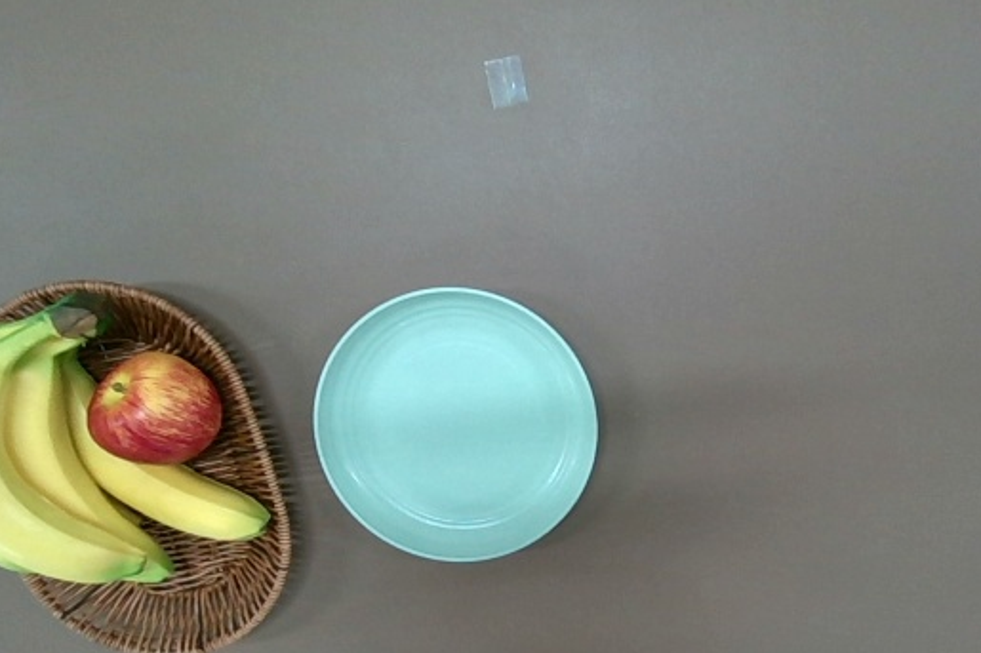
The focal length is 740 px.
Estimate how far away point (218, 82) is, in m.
0.486
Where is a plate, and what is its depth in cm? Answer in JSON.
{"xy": [456, 412], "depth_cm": 53.4}
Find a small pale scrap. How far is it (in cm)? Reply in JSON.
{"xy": [507, 79], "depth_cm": 48.5}
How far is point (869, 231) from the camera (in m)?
0.506
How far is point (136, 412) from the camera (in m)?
0.460
